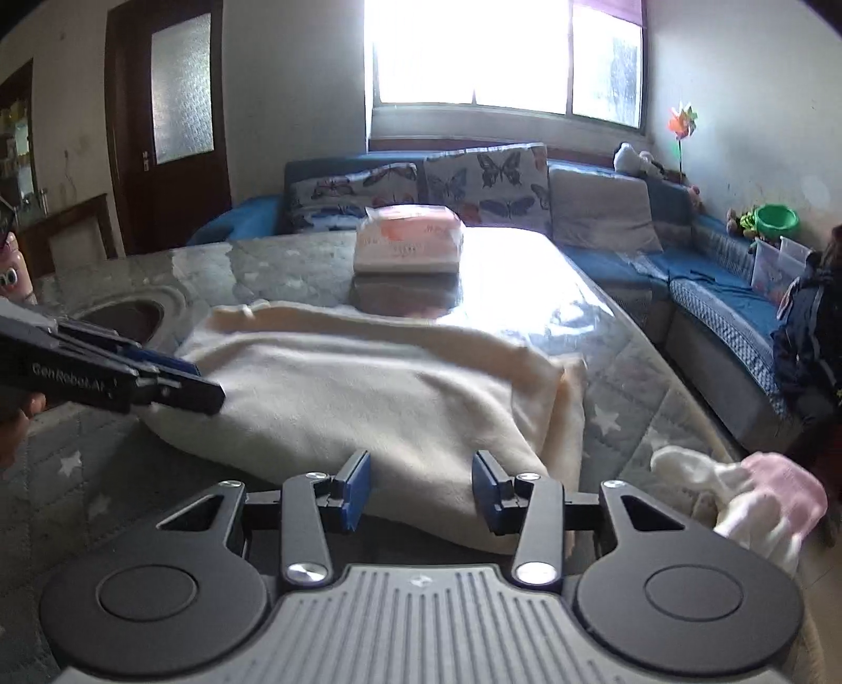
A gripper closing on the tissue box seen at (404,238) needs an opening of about 12.0 centimetres.
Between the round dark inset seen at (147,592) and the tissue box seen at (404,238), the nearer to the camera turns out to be the round dark inset.
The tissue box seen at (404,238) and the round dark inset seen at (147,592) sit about 41.7 centimetres from each other.
